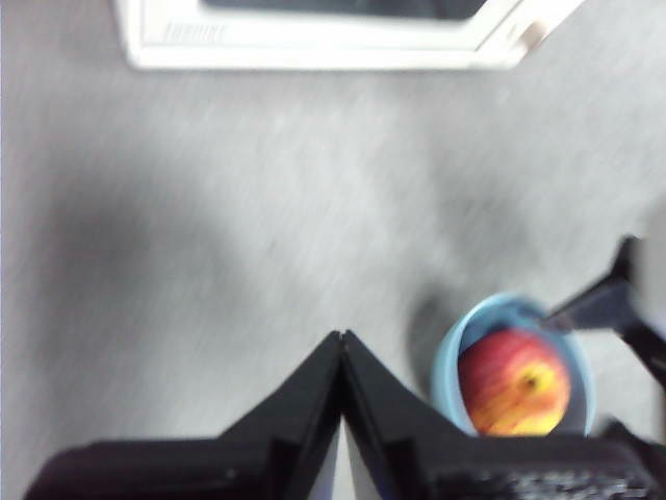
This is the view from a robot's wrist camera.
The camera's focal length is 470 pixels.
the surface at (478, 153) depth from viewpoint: 45.7 cm.
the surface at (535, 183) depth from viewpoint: 47.2 cm.
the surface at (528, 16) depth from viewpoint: 39.8 cm.
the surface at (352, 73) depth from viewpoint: 43.0 cm.
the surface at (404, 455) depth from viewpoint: 5.9 cm.
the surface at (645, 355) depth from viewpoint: 28.6 cm.
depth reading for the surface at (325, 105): 40.8 cm.
